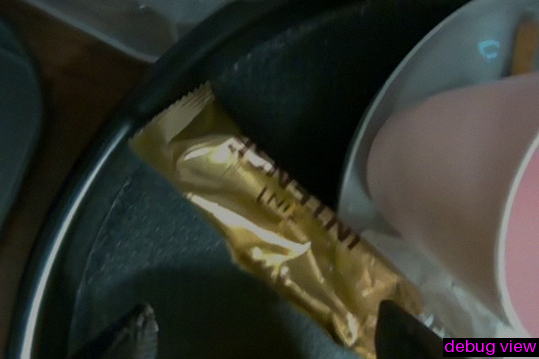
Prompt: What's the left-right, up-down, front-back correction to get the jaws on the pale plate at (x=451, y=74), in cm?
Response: right: 8 / up: 4 / forward: 10

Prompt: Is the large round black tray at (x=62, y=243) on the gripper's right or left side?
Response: left

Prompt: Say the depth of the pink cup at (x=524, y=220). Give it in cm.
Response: 13

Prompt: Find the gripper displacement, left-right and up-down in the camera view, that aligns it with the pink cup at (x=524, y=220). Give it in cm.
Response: right: 8 / up: 0

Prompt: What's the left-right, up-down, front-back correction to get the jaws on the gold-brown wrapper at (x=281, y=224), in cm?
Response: right: 0 / up: 0 / forward: 4

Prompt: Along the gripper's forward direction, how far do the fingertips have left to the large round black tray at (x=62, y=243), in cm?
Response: 4

